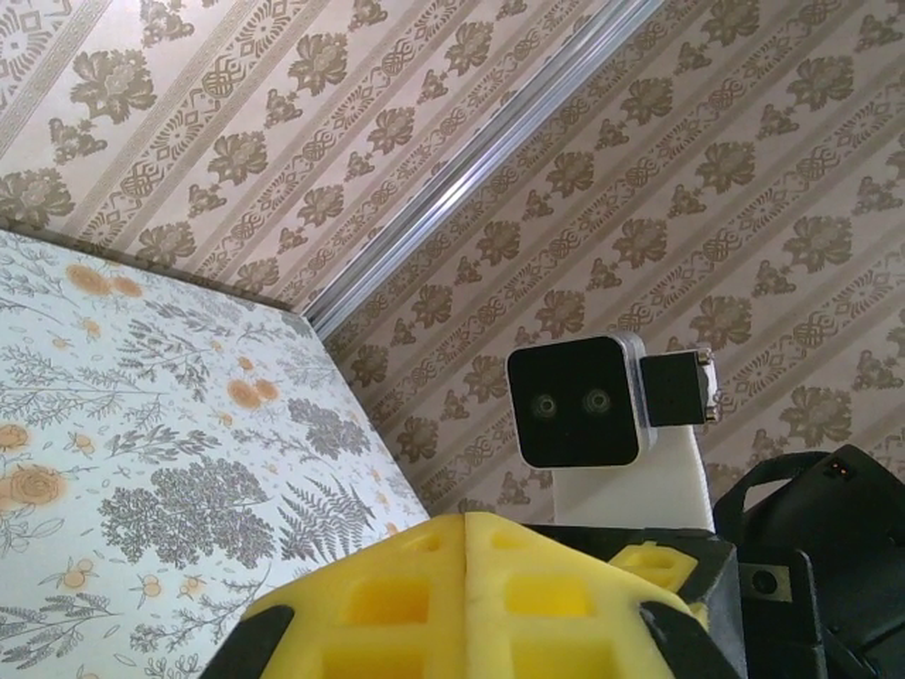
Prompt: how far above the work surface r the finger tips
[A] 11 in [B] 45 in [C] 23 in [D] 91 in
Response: [A]

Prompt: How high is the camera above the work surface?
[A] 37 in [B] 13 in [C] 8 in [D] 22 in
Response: [B]

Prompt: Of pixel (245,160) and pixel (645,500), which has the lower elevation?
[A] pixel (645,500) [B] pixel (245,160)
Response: [B]

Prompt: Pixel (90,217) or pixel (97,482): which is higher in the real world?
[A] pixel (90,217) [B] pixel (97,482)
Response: [A]

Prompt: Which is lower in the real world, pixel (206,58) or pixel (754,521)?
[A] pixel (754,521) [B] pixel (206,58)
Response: [B]

